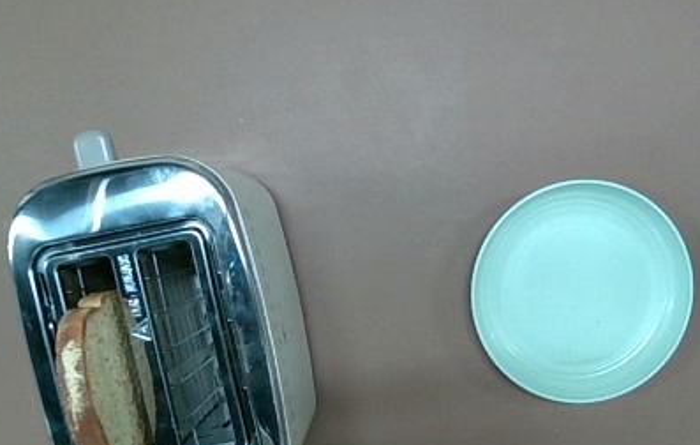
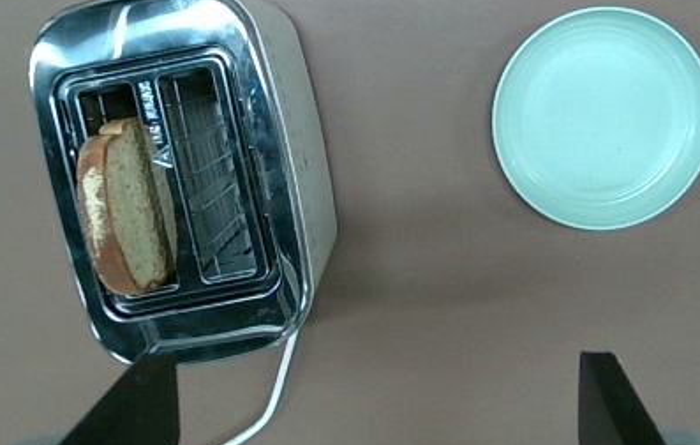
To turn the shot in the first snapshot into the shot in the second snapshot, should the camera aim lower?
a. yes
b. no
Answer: a.
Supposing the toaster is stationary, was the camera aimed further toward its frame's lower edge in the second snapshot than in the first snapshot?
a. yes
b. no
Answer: a.
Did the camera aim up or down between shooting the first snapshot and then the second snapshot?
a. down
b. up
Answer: a.
